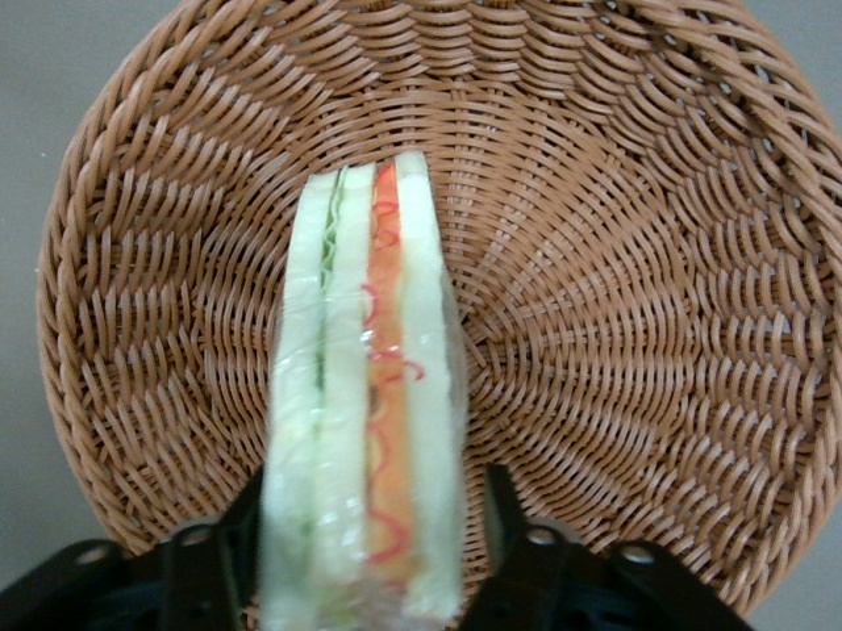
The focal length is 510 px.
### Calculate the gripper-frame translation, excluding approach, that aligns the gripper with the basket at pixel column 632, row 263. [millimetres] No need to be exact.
95 millimeters right; 68 millimeters up

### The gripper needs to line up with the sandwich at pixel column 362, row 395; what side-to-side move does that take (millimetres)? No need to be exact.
5 millimeters left

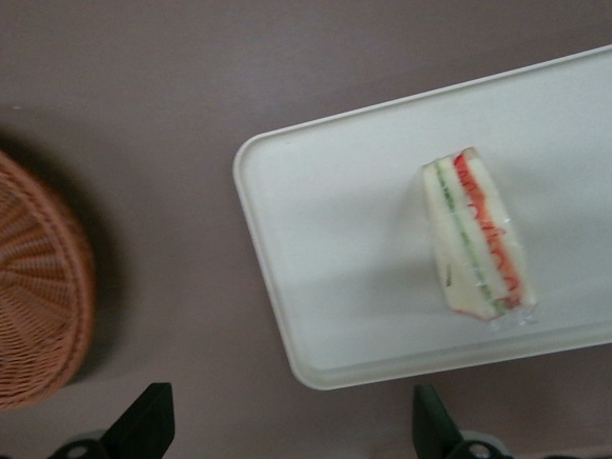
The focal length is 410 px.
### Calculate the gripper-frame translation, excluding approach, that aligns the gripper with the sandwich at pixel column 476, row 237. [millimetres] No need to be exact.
129 millimeters right; 43 millimeters up

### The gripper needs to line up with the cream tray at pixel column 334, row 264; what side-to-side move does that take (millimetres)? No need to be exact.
21 millimeters right

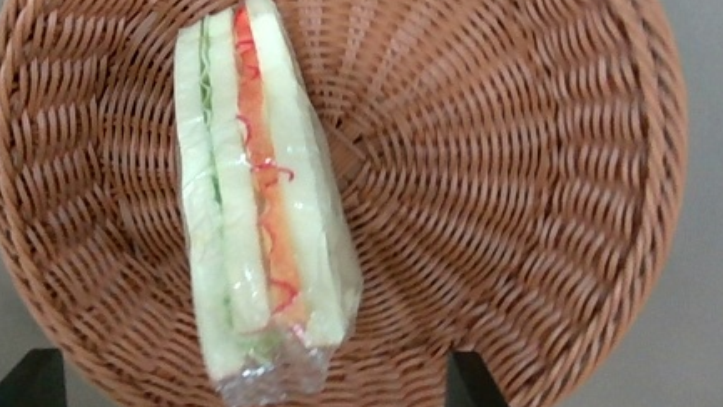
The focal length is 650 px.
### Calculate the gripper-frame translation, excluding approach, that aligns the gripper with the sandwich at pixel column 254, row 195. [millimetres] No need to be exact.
6 millimeters left; 27 millimeters up

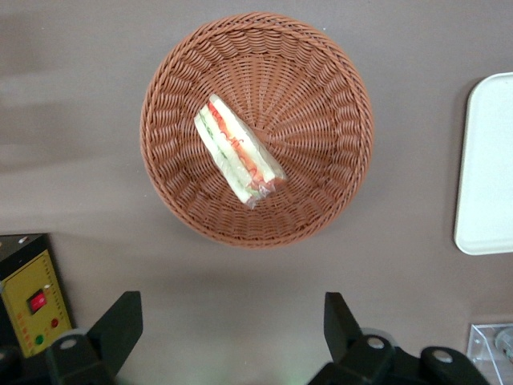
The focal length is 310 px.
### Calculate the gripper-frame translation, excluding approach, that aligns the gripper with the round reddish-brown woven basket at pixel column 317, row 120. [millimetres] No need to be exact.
93 millimeters right; 110 millimeters up

